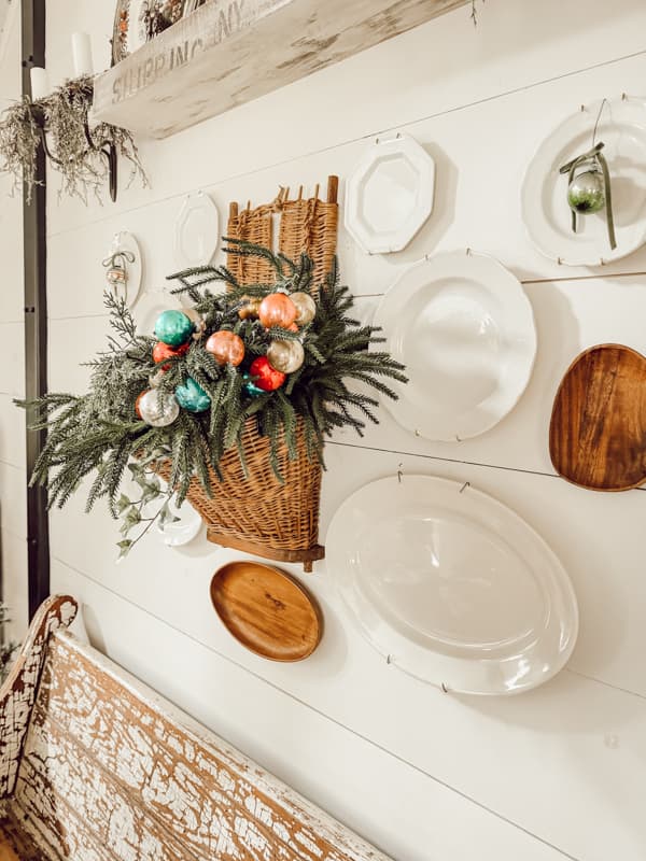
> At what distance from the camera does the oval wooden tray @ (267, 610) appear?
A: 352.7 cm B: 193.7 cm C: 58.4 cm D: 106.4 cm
D: 106.4 cm
